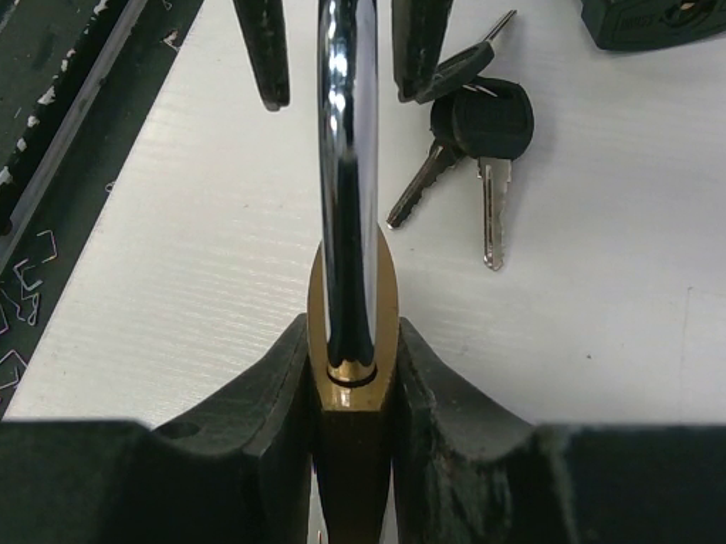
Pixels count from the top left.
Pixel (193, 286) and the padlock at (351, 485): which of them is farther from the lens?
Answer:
pixel (193, 286)
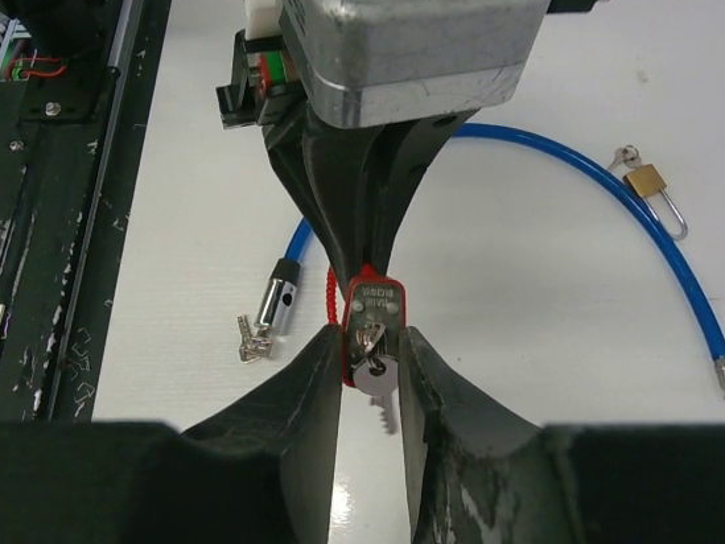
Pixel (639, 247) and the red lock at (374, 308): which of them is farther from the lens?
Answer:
pixel (639, 247)
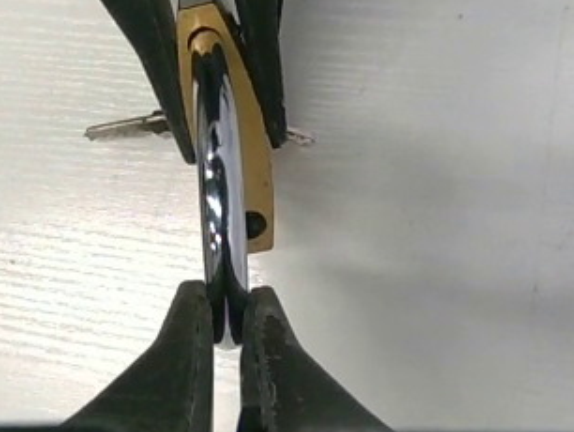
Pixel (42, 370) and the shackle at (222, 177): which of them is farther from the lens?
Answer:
pixel (42, 370)
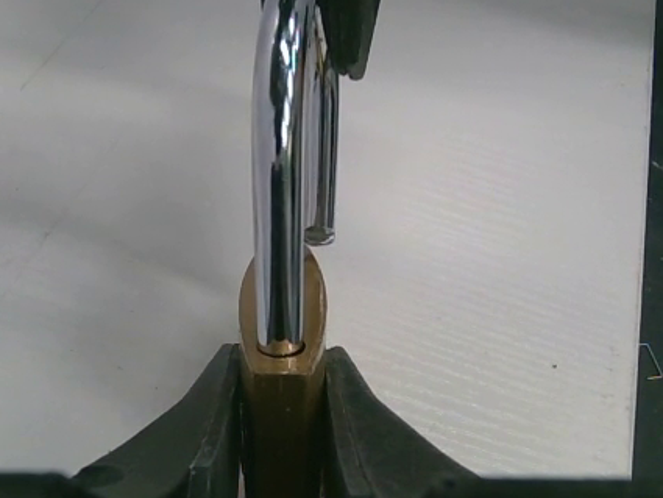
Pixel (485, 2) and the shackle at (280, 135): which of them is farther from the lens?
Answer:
pixel (485, 2)
